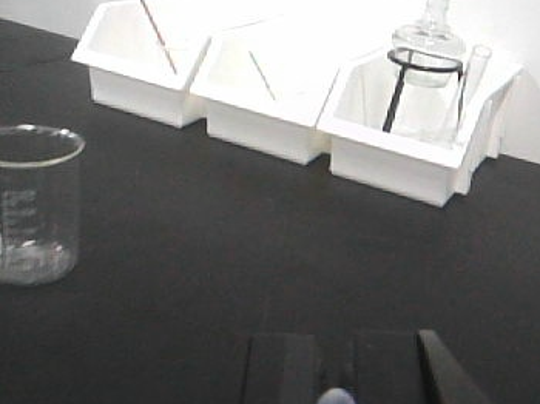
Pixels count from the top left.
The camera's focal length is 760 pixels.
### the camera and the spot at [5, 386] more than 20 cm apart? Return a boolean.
true

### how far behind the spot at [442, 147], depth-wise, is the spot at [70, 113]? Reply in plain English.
It's 17.1 cm deeper.

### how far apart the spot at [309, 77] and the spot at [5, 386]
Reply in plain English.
They're about 62.8 cm apart.

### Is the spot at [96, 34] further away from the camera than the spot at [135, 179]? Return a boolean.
true

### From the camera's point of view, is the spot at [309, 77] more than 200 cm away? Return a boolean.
false

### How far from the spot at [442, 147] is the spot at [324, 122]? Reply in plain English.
Looks like 12.6 cm.

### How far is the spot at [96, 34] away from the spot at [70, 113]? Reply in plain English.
Around 9.8 cm.

